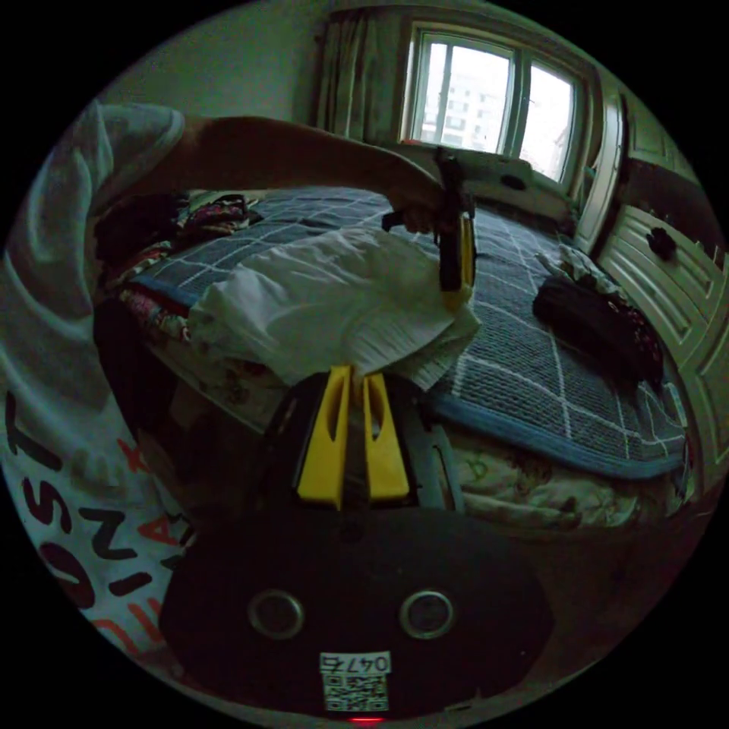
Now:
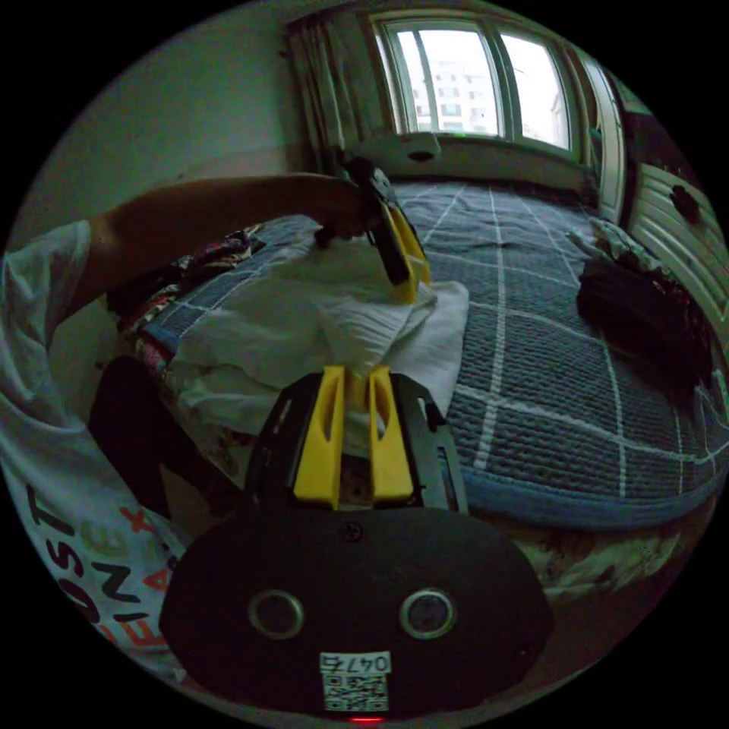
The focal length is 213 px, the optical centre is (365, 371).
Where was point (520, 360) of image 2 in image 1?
[483, 334]
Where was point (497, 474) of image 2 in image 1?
[468, 401]
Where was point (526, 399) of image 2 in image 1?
[487, 358]
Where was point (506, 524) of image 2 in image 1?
[478, 438]
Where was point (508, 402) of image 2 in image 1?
[473, 358]
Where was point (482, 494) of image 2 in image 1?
[459, 412]
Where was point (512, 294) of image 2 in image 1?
[480, 290]
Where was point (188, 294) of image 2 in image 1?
[183, 252]
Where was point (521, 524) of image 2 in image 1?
[489, 438]
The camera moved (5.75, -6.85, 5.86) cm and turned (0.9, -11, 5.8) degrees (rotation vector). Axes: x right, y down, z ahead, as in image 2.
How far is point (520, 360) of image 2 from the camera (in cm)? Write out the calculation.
Same point in image 1: (483, 334)
Lens distortion: too large to triangulate
Depth ≈ 23.3 cm
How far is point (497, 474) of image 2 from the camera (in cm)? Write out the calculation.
Same point in image 1: (468, 401)
Lens distortion: too large to triangulate
Depth ≈ 16.0 cm
